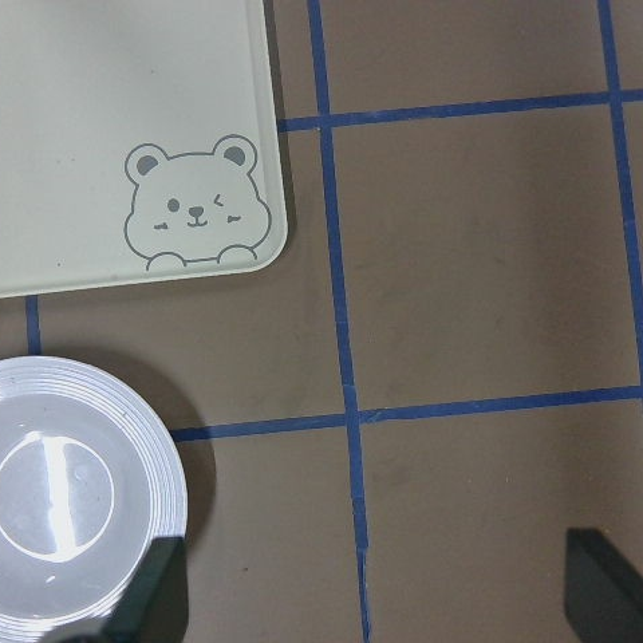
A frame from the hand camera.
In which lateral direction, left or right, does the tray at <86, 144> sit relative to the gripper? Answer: Hmm, left.
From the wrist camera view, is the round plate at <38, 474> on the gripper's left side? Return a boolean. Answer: true
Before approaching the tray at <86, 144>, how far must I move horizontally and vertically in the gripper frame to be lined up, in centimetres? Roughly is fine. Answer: The gripper should go 20 centimetres to the left and 16 centimetres up.
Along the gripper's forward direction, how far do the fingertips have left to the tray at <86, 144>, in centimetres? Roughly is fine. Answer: Approx. 35 centimetres.
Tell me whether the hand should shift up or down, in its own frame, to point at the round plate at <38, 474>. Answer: It's down.
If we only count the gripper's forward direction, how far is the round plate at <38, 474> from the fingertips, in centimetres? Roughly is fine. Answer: Approximately 31 centimetres.
